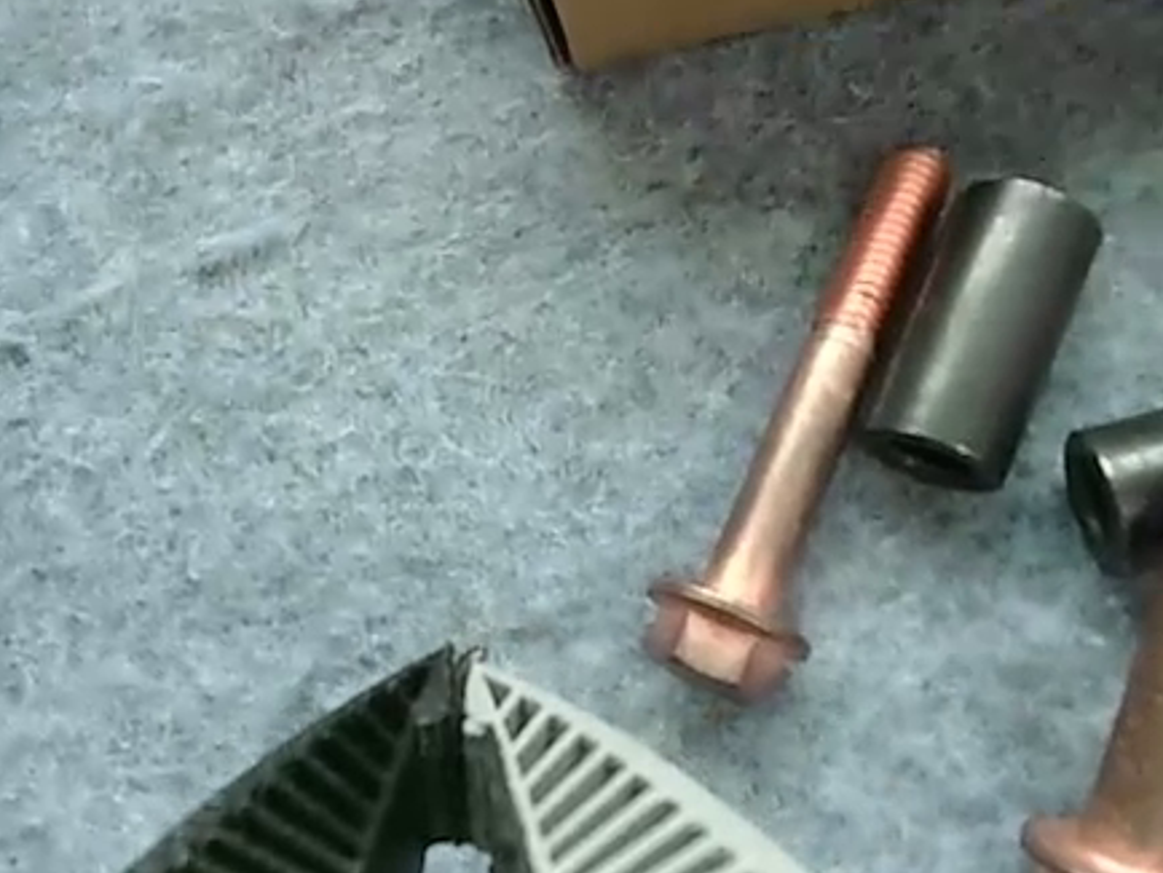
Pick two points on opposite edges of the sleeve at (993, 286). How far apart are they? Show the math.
Real span ≈ 3.8 cm
Opposite edges: (915, 478), (1037, 181)
Apparent span = √((1037 - 915)² + (478 - 181)²) = 321 px
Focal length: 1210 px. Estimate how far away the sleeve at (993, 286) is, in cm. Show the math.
Depth = focal length · real span / apparent span = 1210 · 3.8 / 321 = 14.3 cm
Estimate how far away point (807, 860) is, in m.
0.15
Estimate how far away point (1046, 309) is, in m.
0.14
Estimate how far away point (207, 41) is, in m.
0.19
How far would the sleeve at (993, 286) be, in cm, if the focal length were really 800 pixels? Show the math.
Depth = focal length · real span / apparent span = 800 · 3.8 / 321 = 9.5 cm
